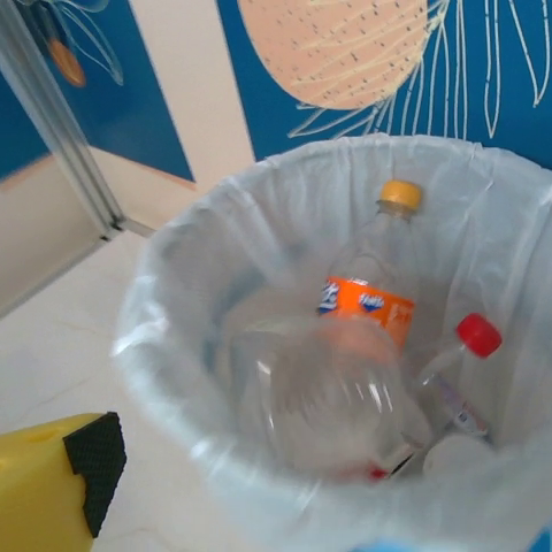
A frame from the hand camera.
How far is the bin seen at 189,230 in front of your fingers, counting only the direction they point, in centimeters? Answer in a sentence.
The bin seen at 189,230 lies ahead of the gripper tips, along the gripper axis, by 20.3 centimeters.

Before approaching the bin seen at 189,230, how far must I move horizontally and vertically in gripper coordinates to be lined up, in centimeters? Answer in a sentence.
Aligning the claw with the bin seen at 189,230 in the gripper frame takes 9.8 centimeters to the left and 3.2 centimeters down.

